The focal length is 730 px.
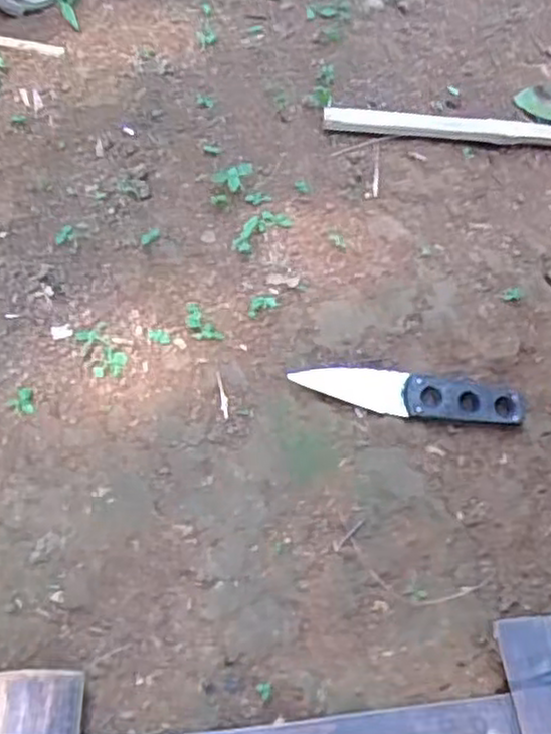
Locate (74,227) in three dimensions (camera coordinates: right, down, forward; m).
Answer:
(-0.157, -0.109, 0.564)

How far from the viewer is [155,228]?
0.56 metres

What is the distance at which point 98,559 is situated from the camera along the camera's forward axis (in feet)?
1.38

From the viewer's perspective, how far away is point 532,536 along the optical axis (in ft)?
1.54

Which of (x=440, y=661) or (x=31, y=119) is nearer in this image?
(x=440, y=661)

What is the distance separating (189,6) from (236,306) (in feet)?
1.28

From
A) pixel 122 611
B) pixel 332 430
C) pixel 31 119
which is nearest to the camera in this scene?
pixel 122 611

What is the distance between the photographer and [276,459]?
457 mm

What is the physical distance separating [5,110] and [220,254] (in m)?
0.25

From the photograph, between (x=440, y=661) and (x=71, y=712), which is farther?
(x=440, y=661)

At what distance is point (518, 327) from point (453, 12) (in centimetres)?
42.2

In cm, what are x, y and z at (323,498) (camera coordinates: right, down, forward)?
(2.9, 7.8, 45.1)

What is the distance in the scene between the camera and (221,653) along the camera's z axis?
0.40m

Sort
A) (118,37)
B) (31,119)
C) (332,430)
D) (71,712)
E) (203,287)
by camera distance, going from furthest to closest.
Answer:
(118,37) > (31,119) > (203,287) > (332,430) > (71,712)

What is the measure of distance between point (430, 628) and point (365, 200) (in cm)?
32.1

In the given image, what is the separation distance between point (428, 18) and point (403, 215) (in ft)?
1.01

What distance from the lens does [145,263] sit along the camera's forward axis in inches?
21.47

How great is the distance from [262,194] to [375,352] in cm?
16.8

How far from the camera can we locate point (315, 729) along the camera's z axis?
15.04 inches

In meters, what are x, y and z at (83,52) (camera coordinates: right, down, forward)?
(-0.180, -0.295, 0.663)

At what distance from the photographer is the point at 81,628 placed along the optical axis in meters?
0.41

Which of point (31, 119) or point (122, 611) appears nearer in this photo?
point (122, 611)

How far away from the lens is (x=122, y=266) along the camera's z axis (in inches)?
21.49
